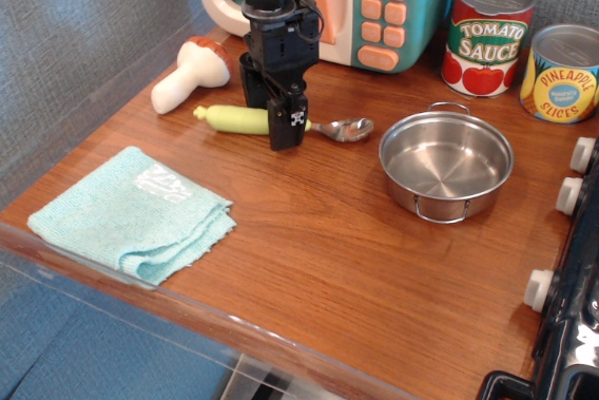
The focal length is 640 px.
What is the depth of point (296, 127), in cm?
50.8
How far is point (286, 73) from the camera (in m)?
0.482
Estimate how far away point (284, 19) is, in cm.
47.0
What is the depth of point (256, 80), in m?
0.537
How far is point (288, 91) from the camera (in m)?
0.483
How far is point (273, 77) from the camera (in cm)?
47.9
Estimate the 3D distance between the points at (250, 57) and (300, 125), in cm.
7.6
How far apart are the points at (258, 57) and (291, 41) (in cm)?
2.9
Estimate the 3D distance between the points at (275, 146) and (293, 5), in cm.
10.7
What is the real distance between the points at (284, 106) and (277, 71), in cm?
2.8
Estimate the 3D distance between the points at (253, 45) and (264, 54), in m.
0.021
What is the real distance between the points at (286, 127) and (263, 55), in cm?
5.8
